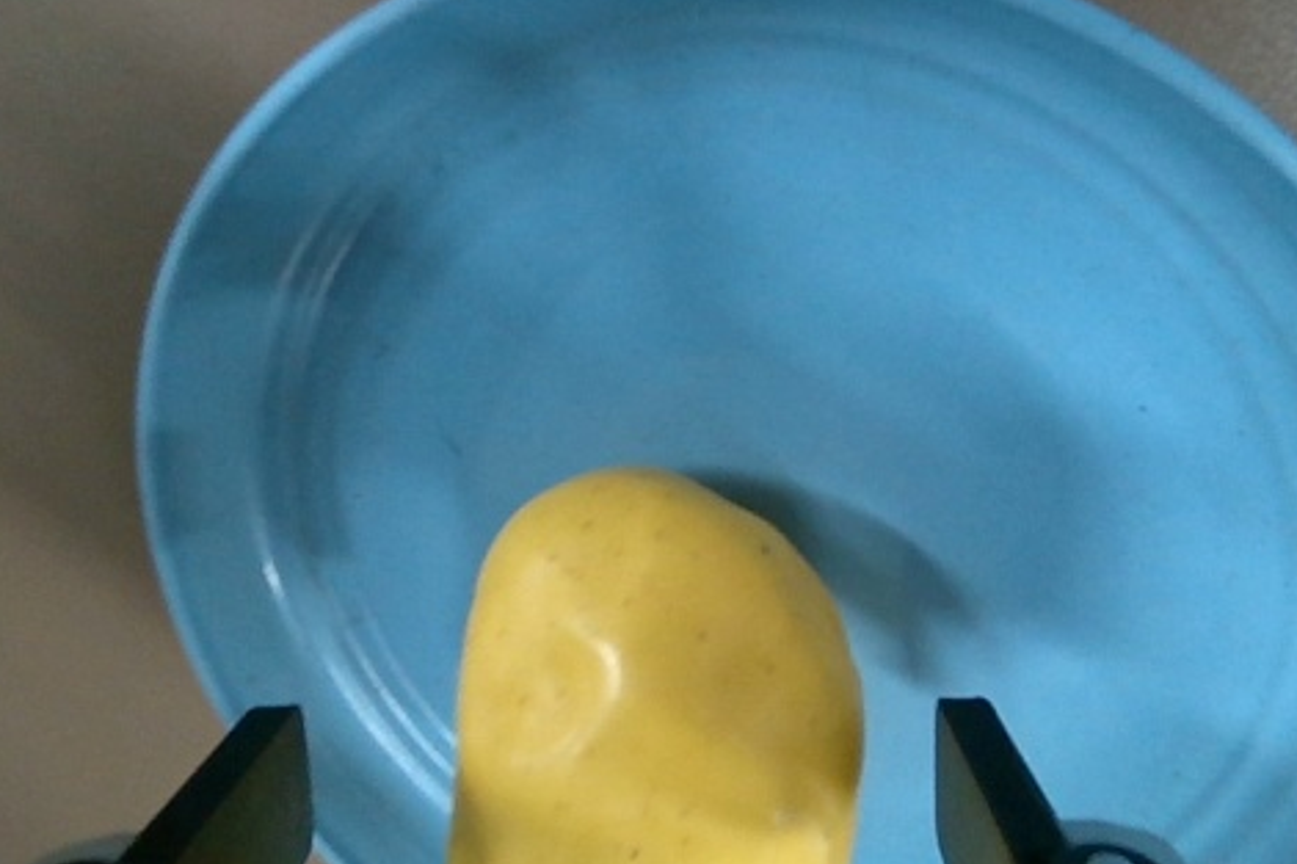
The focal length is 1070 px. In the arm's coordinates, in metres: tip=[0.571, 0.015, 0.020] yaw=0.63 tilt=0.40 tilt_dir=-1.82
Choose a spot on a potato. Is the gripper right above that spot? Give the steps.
Potato: pixel (663, 732)
Where the gripper would land: (623, 727)
Offset right in the picture ≈ 0.013 m
Offset up in the picture ≈ 0.019 m
Picture right, in the arm's axes = (cos(yaw), sin(yaw)) = (cos(0.63), sin(0.63)) = (0.808, 0.589)
Picture up, in the arm's axes = (-sin(yaw), cos(yaw)) = (-0.589, 0.808)
Move = offset right · picture right + offset up · picture up = 0.013 · (0.808, 0.589) + 0.019 · (-0.589, 0.808) = (-0.001, 0.023) m
Target = tip + move = (0.571, 0.015) + (-0.001, 0.023) = (0.570, 0.038) m
Length of the move = √((-0.001)² + 0.023²) = 0.023 m
Lined up (within 0.02 m)? 0.023 ≥ 0.02, so no
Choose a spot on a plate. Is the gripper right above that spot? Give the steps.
Plate: pixel (1047, 365)
Where the gripper would land: (623, 727)
Offset right in the picture ≈ 0.055 m
Offset up in the picture ≈ 0.057 m
Picture right, in the arm's axes = (cos(yaw), sin(yaw)) = (cos(0.63), sin(0.63)) = (0.808, 0.589)
Picture up, in the arm's axes = (-sin(yaw), cos(yaw)) = (-0.589, 0.808)
Move = offset right · picture right + offset up · picture up = 0.055 · (0.808, 0.589) + 0.057 · (-0.589, 0.808) = (0.011, 0.078) m
Target = tip + move = (0.571, 0.015) + (0.011, 0.078) = (0.582, 0.093) m
Length of the move = √(0.011² + 0.078²) = 0.079 m
Lined up (within 0.02 m)? 0.079 ≥ 0.02, so no
